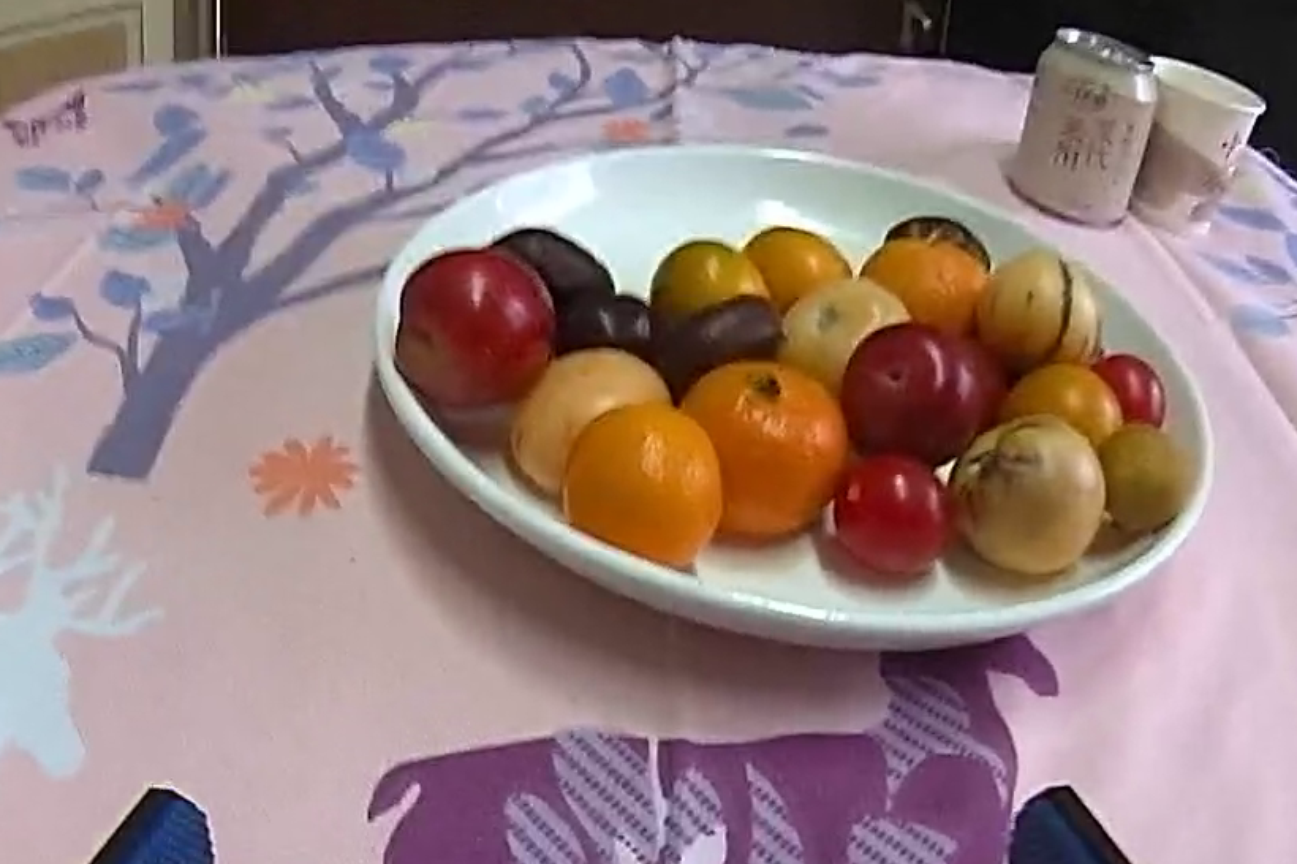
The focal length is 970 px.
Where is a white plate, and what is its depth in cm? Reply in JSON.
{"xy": [625, 204], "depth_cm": 35.7}
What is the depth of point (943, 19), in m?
1.020
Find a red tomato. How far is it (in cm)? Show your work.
Pixel: (889, 511)
Opposite edges: (892, 456), (892, 575)
Size in the image = 575 - 456 = 119 px
Physical size ~ 2.9 cm
Depth = focal length * physical size / size in the image = 970 * 2.9 / 119 = 23.6 cm
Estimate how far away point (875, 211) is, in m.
0.365
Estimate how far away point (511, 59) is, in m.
0.537
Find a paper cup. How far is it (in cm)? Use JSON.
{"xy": [1206, 111], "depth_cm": 39.5}
